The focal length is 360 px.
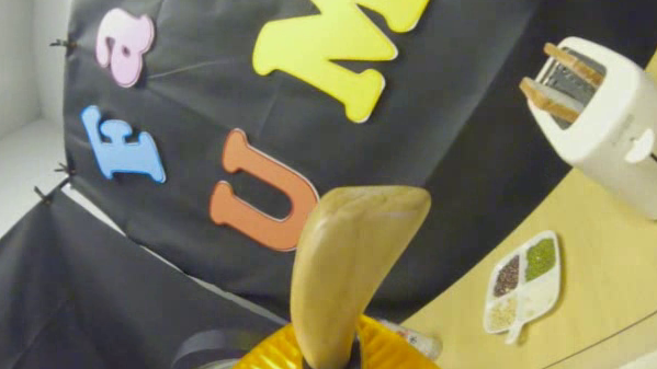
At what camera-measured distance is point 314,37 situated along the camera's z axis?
0.642 meters

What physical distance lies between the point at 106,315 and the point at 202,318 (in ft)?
1.032

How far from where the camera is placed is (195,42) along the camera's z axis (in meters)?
0.724

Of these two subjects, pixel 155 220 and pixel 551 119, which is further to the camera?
pixel 155 220

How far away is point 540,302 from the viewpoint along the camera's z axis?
1.348ft

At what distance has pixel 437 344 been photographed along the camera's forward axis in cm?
60.0

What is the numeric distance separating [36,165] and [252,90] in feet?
6.175

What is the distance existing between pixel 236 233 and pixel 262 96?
16.97 inches

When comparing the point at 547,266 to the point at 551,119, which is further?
the point at 547,266

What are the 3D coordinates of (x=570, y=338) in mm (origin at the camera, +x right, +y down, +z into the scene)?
(297, 217, 318)

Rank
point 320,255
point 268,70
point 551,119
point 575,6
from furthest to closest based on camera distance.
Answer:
point 268,70
point 575,6
point 551,119
point 320,255

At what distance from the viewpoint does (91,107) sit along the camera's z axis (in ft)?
3.049

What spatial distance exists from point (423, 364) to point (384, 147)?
623 millimetres

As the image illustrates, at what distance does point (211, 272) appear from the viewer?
1014 millimetres

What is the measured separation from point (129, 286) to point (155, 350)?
9.74 inches

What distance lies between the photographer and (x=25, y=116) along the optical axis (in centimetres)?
182.3

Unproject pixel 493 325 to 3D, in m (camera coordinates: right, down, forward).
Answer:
(0.271, 0.266, 0.496)

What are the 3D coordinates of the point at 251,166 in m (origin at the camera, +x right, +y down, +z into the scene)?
(-0.182, -0.047, 0.824)

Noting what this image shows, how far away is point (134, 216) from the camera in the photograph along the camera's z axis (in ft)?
3.457

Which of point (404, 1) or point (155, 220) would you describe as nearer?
point (404, 1)

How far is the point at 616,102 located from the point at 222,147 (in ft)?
2.594

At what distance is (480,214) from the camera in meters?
0.682

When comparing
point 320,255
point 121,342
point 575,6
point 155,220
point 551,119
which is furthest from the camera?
point 155,220
